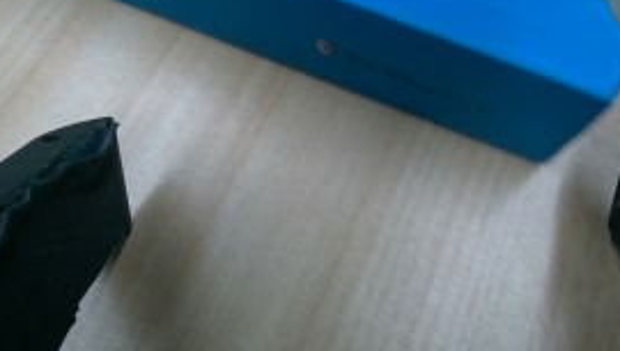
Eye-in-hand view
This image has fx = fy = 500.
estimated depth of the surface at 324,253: 0.106 m.
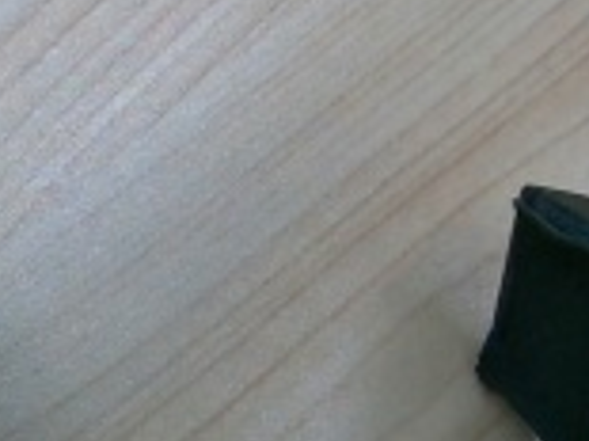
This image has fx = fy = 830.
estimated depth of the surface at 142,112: 0.114 m.
